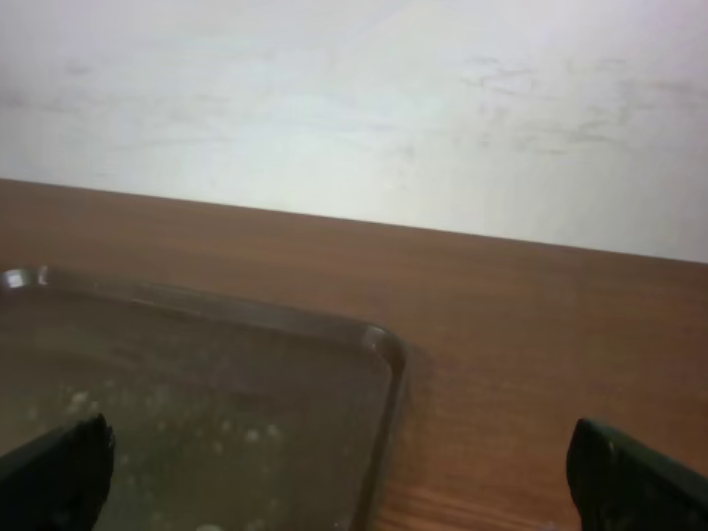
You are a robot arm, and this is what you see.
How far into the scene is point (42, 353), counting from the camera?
375 mm
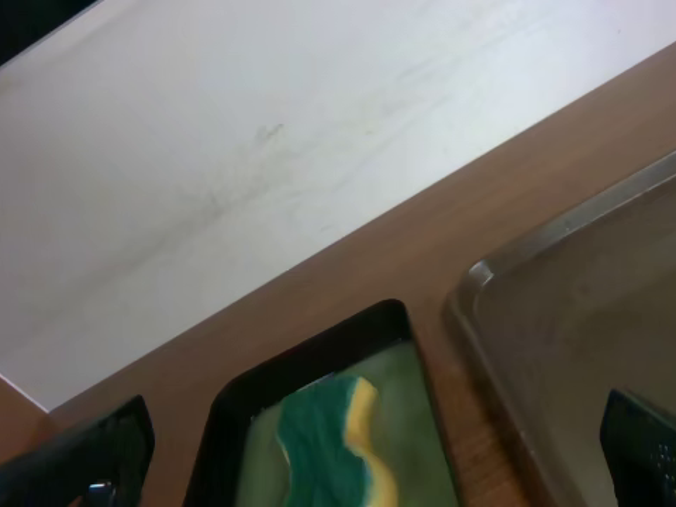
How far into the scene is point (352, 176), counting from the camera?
611 mm
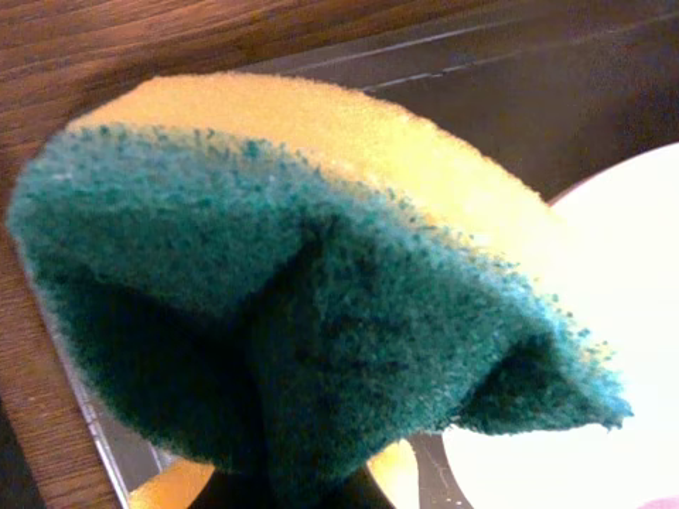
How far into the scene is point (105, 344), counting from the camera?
64 mm
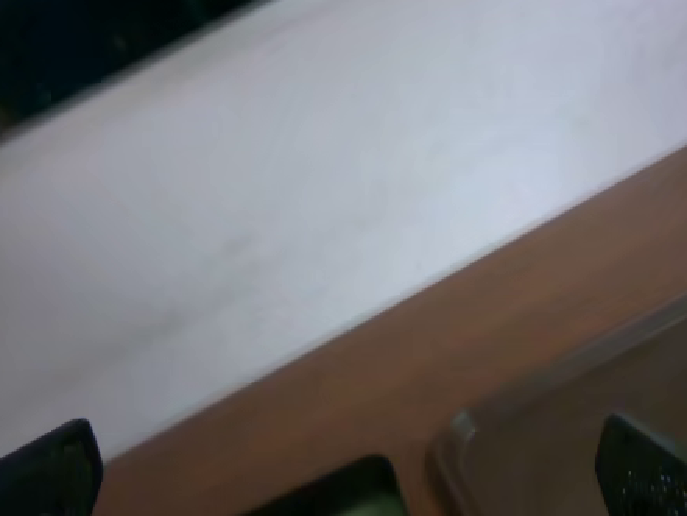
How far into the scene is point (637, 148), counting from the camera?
666 mm
